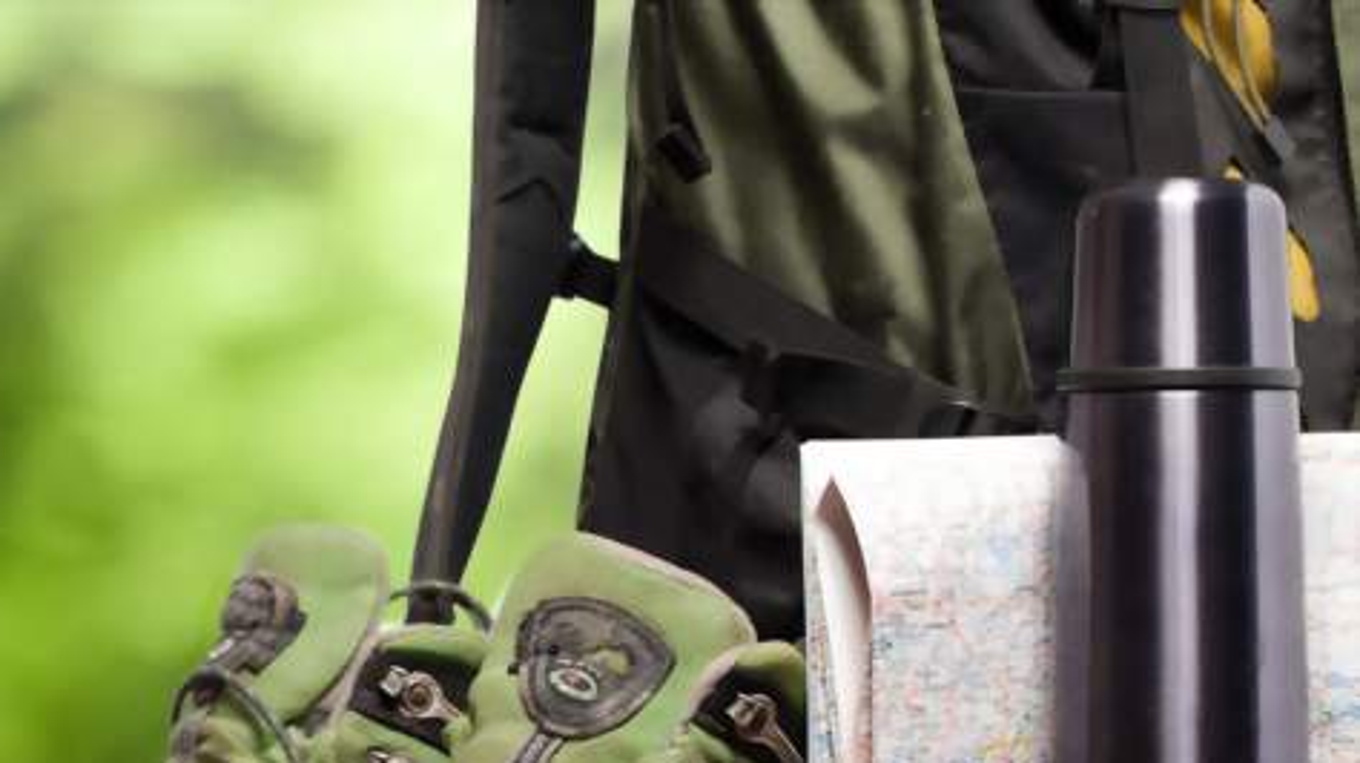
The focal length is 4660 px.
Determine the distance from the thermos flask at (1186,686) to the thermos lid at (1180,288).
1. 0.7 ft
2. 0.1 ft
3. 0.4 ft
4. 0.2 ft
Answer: 3
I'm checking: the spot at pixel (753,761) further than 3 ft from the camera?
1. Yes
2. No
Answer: 1
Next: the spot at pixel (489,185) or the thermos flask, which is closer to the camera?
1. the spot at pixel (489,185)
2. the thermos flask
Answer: 2
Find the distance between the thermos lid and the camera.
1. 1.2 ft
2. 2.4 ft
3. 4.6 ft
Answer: 3
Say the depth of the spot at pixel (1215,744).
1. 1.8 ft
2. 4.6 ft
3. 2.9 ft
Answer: 2
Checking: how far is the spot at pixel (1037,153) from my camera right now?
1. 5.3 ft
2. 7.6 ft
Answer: 1
